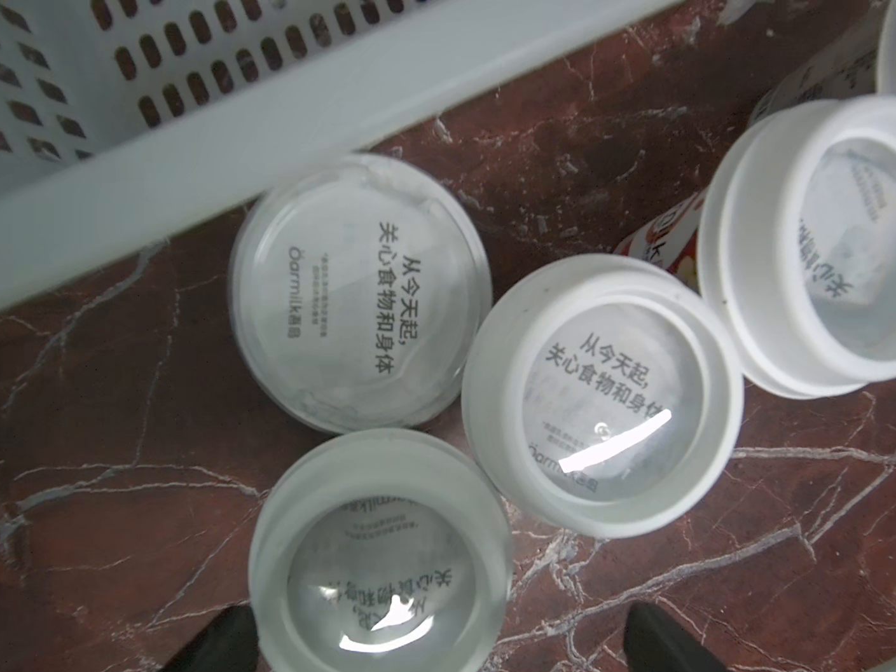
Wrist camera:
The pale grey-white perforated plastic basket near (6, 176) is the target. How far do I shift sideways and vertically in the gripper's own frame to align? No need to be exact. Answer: left: 0.11 m, then up: 0.08 m
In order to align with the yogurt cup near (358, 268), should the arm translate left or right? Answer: left
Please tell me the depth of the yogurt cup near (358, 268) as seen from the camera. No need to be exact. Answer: 0.12 m
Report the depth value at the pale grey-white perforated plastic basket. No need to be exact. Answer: 0.11 m
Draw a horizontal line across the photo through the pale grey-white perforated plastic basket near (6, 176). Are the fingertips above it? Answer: no
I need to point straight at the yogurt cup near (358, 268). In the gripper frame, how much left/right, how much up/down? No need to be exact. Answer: left: 0.02 m, then up: 0.06 m
